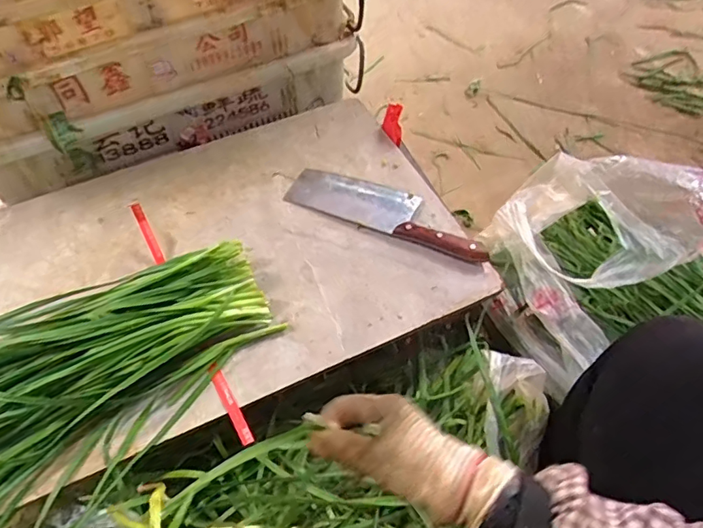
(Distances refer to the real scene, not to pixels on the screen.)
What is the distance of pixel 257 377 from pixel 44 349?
22.2 centimetres

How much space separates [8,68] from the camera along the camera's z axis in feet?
2.200

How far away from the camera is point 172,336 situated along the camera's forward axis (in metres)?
0.541

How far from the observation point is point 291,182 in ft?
2.448

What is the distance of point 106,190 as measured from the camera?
75.0 centimetres

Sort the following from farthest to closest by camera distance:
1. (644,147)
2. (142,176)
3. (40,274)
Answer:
(644,147), (142,176), (40,274)

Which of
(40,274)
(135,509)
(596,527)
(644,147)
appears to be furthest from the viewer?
(644,147)

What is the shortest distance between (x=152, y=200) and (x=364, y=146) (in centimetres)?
32.9

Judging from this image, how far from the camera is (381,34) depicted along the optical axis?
1.720 m

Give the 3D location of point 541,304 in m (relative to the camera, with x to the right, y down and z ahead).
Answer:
(0.258, 0.055, 0.695)

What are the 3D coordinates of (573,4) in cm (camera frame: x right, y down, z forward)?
(79.9, -93.1, 184.5)

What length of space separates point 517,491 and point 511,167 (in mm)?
1021

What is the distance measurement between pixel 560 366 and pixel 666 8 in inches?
90.66

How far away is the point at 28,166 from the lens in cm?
77.8

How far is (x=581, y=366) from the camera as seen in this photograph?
0.655 meters

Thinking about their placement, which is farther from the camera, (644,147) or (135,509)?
(644,147)

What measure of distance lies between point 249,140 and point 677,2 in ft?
7.505

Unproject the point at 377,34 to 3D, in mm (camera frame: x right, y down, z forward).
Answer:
(89, -771, 1723)

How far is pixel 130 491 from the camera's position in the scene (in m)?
0.538

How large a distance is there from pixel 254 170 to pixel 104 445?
426 millimetres

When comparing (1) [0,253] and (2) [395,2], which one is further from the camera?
(2) [395,2]

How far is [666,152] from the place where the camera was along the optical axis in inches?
54.38
